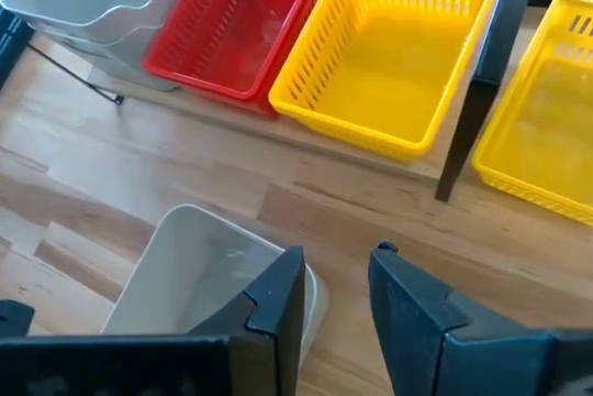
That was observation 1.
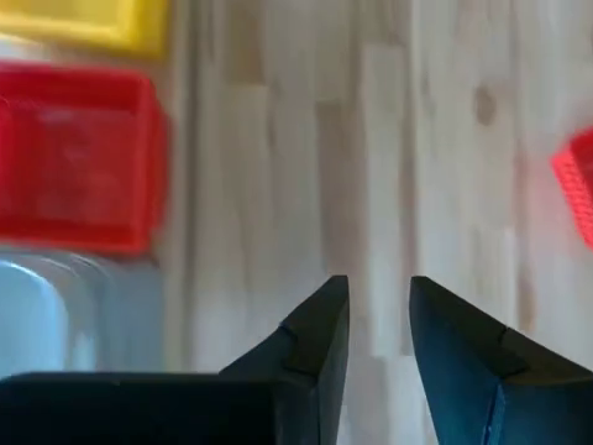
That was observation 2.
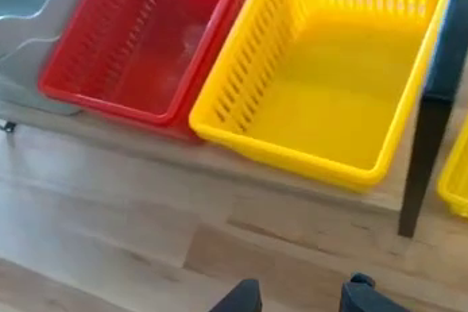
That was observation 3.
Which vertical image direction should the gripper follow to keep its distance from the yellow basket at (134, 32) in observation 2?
down
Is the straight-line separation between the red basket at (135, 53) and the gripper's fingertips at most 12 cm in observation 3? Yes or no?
no
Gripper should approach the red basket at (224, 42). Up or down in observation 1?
up
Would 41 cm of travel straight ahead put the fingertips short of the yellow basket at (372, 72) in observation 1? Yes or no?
no
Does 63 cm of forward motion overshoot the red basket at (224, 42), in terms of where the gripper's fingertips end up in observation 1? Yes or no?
yes
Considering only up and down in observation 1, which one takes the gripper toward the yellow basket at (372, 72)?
up
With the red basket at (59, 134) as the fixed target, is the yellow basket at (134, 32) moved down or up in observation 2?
down
